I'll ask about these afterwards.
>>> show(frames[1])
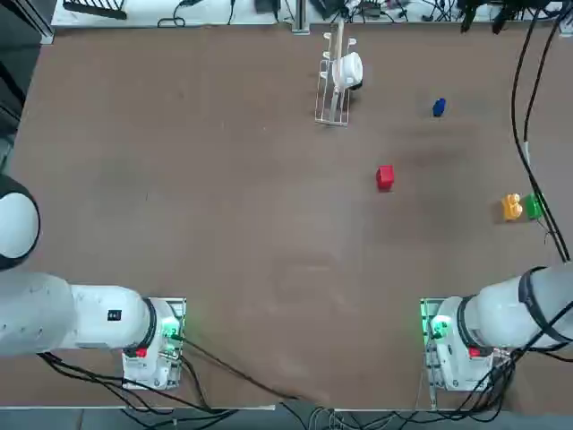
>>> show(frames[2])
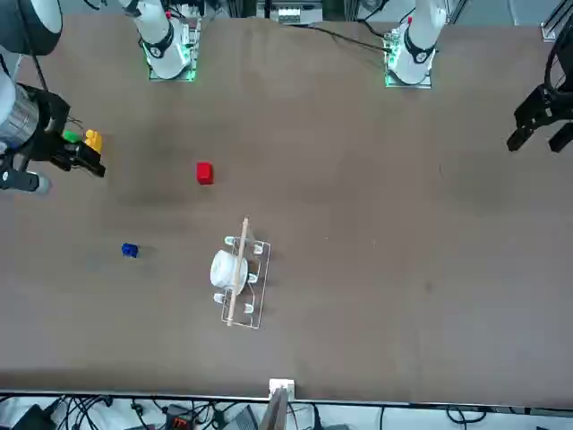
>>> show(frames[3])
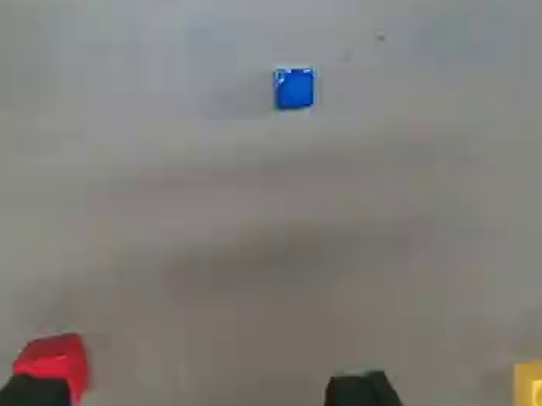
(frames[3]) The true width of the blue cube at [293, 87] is 4 cm.
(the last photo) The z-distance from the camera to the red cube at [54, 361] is 52 cm.
